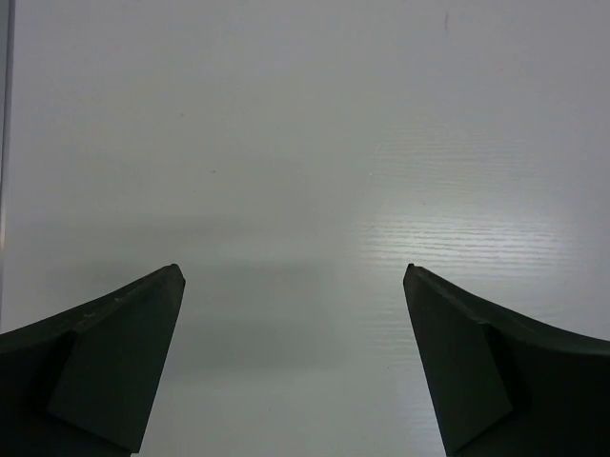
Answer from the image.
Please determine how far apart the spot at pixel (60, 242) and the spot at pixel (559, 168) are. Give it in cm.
It comes to 37.9 centimeters.
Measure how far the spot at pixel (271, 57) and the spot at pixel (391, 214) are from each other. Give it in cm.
Looks like 15.1 centimeters.
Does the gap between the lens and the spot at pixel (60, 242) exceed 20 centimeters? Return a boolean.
true
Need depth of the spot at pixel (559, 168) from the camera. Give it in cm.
The camera is 27.7 centimeters from the spot at pixel (559, 168).
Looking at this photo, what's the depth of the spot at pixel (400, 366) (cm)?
I'd estimate 27.0 centimeters.
